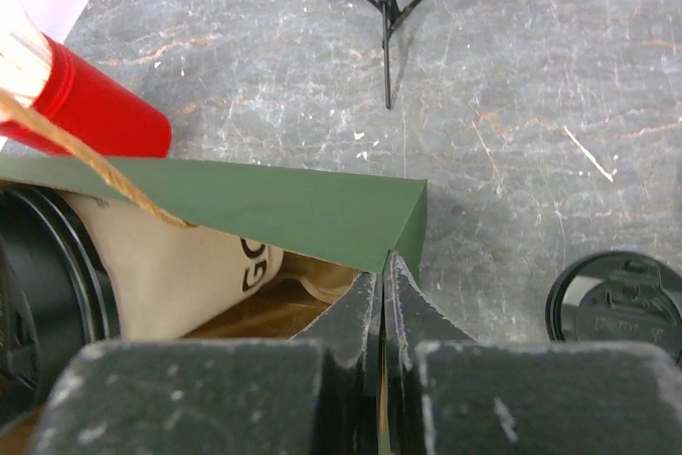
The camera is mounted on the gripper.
Give the along-axis distance from the fingertip plane to the black lid near [621, 298].
0.045 m forward.
So is the takeout coffee near [84, 273] left of the fingers, or right of them?
Easy: left.
Where does the black lid near [621, 298] sit laterally compared with the fingertips?
Best guess: 0.142 m right.
